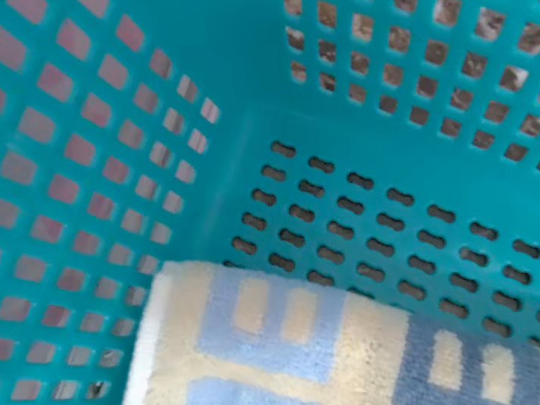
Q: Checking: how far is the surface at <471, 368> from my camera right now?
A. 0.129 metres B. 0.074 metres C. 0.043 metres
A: A. 0.129 metres
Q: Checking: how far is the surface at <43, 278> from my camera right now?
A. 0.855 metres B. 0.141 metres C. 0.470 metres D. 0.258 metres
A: B. 0.141 metres
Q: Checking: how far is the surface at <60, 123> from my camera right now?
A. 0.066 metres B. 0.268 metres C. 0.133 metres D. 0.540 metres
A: C. 0.133 metres
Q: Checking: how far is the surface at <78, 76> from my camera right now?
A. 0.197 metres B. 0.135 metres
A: B. 0.135 metres
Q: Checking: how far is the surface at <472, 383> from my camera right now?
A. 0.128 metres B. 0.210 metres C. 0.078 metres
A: A. 0.128 metres
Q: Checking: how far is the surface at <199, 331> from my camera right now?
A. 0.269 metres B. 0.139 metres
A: B. 0.139 metres
